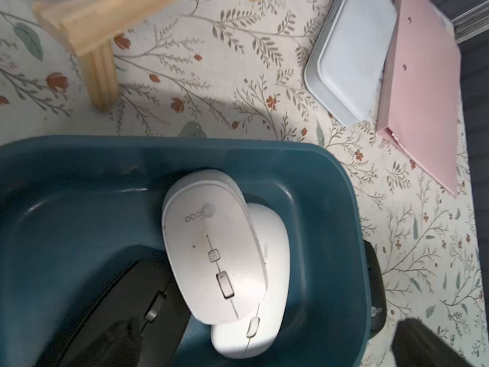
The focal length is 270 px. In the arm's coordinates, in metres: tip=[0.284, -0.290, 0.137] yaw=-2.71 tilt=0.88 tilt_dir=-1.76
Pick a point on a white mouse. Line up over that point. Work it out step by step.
White mouse: at (211, 242)
Spot straight below the gripper: (183, 295)
Gap right in the image ~ 0.012 m
Gap up in the image ~ 0.029 m
Image right, in the arm's axes = (cos(yaw), sin(yaw)) = (cos(-2.71), sin(-2.71)) = (-0.908, -0.418)
Image up, in the arm's axes = (-sin(yaw), cos(yaw)) = (0.418, -0.908)
Move = gap right * image right + gap up * image up = 0.012 * (-0.908, -0.418) + 0.029 * (0.418, -0.908) = (0.001, -0.031) m
New position = tip + move = (0.284, -0.290) + (0.001, -0.031) = (0.285, -0.321) m
Length of the move = sqrt(0.001**2 + (-0.031)**2) = 0.031 m
Lined up before the move (within 0.02 m)? 0.031 >= 0.02, so no
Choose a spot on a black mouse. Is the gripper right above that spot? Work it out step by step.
Black mouse: at (144, 301)
Spot straight below the gripper: (183, 295)
Gap right in the image ~ -0.019 m
Gap up in the image ~ -0.003 m
Image right, in the arm's axes = (cos(yaw), sin(yaw)) = (cos(-2.71), sin(-2.71)) = (-0.908, -0.418)
Image up, in the arm's axes = (-sin(yaw), cos(yaw)) = (0.418, -0.908)
Move = gap right * image right + gap up * image up = -0.019 * (-0.908, -0.418) + (-0.003) * (0.418, -0.908) = (0.016, 0.011) m
New position = tip + move = (0.284, -0.290) + (0.016, 0.011) = (0.300, -0.279) m
Length of the move = sqrt(0.016**2 + 0.011**2) = 0.019 m
Lined up (within 0.02 m)? 0.019 < 0.02, so yes
